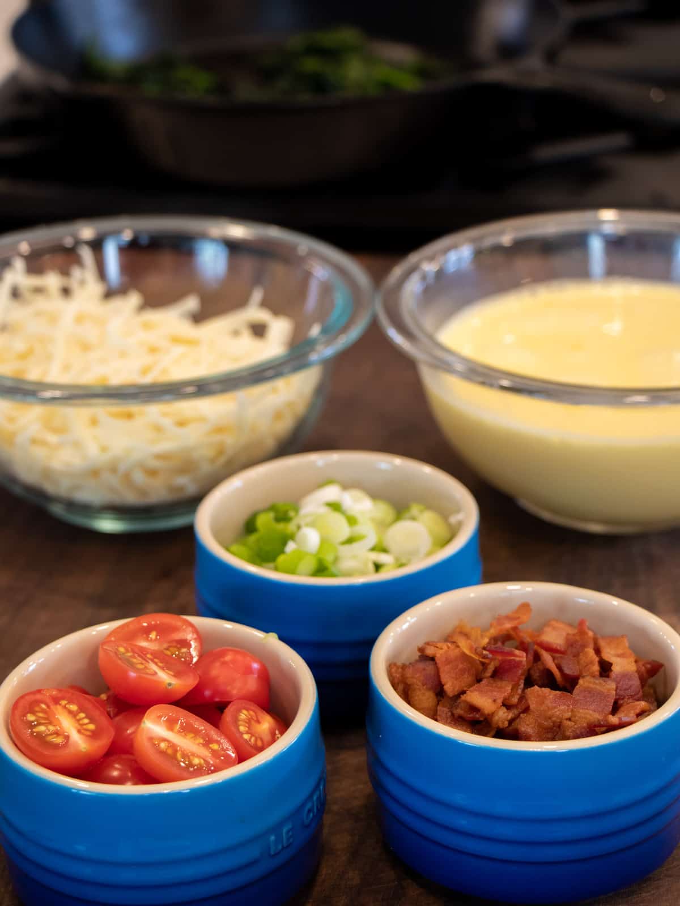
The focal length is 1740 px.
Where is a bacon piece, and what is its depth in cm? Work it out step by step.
Pixel: (620, 666)
Opposite edges: (608, 635), (634, 700)
Apparent size = √((634 - 608)² + (700 - 635)²) = 70 px
True size ≈ 2.0 cm
Depth = focal length × true size / apparent size = 1740 × 2.0 / 70 = 49.7 cm
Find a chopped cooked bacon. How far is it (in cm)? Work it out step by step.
Pixel: (530, 679)
Opposite edges: (388, 674), (652, 688)
Apparent size = √((652 - 388)² + (688 - 674)²) = 264 px
True size ≈ 7.6 cm
Depth = focal length × true size / apparent size = 1740 × 7.6 / 264 = 50.1 cm
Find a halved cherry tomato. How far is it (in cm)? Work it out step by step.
Pixel: (61, 729)
Opposite edges: (11, 713), (110, 744)
Apparent size = √((110 - 11)² + (744 - 713)²) = 104 px
True size ≈ 2.8 cm
Depth = focal length × true size / apparent size = 1740 × 2.8 / 104 = 46.8 cm
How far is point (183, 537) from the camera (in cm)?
67.2
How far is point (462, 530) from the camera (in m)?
0.569
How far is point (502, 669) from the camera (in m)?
0.503
